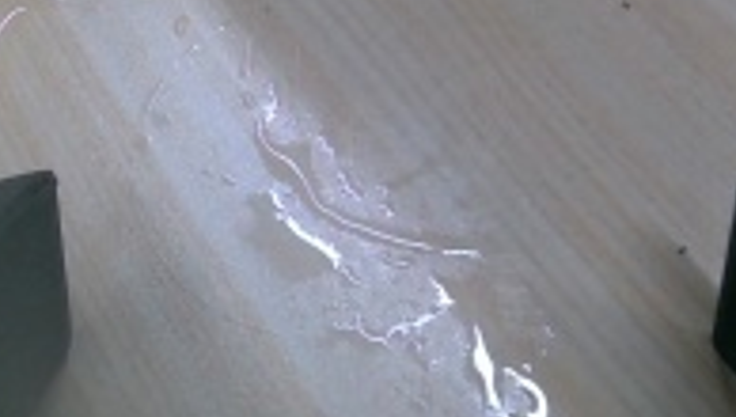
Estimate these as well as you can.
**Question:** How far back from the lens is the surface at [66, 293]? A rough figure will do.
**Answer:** 0.10 m

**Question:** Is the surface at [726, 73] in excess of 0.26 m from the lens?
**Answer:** no

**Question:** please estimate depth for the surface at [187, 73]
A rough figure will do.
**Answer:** 0.12 m

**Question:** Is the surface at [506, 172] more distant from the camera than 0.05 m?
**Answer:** yes

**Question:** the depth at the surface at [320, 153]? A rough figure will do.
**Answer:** 0.12 m

